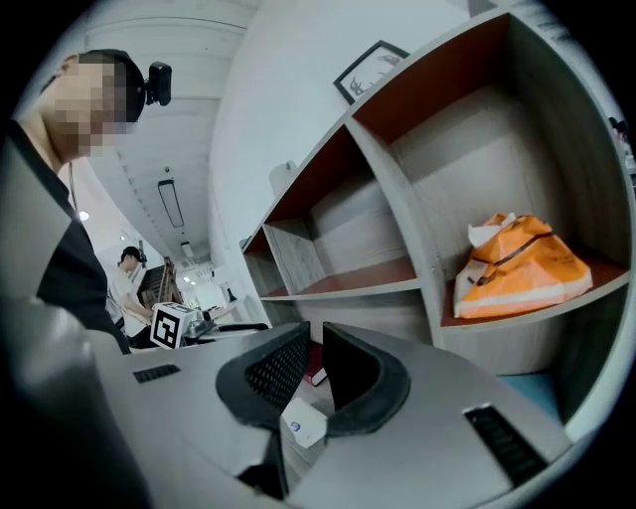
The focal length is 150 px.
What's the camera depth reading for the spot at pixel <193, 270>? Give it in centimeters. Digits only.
360.8
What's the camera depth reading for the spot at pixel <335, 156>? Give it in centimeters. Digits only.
21.9
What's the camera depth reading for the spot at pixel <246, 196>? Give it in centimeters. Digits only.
76.0
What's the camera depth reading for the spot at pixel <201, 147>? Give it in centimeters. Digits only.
136.0
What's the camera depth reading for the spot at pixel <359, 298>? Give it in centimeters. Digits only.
38.6
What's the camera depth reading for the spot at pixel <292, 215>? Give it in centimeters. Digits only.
41.7
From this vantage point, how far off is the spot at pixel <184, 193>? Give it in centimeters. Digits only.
186.7
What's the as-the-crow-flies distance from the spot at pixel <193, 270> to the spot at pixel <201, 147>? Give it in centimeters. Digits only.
363.8
